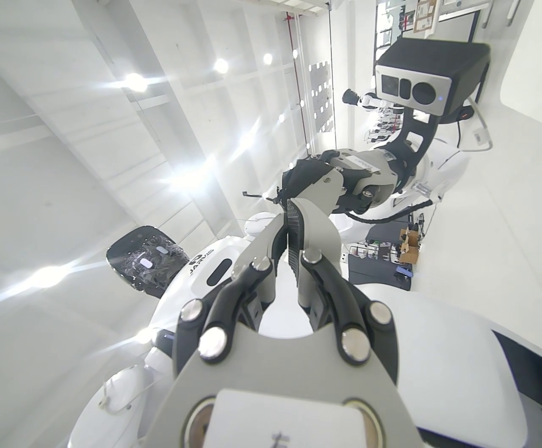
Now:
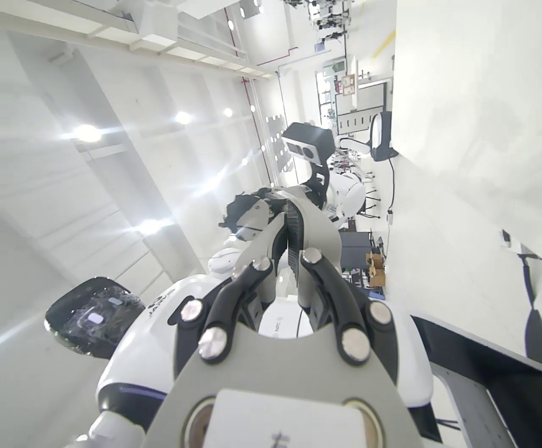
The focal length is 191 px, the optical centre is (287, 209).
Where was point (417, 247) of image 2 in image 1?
[469, 231]
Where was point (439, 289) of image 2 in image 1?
[486, 280]
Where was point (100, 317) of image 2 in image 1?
[150, 263]
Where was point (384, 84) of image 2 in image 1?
[476, 13]
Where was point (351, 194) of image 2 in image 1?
[448, 167]
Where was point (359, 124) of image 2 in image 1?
hidden
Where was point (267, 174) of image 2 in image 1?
[304, 134]
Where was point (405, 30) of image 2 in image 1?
out of view
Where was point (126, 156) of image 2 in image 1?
[170, 107]
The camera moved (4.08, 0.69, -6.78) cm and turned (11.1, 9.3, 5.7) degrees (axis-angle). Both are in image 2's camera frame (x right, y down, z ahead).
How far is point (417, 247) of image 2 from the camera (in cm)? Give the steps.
In image 1: (469, 231)
Lens distortion: small
With the camera's turn undone = (469, 231) rotated by (-11.1, -9.3, -5.7) degrees = (424, 249)
Parallax in x = 424 - 417 = 7 px, too small to triangulate
Depth ≈ 232.8 cm
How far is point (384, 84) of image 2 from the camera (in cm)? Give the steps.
In image 1: (476, 13)
Lens distortion: small
With the camera's turn undone = (476, 13) rotated by (-11.1, -9.3, -5.7) degrees = (389, 81)
Parallax in x = 389 - 384 = 5 px, too small to triangulate
Depth ≈ 296.8 cm
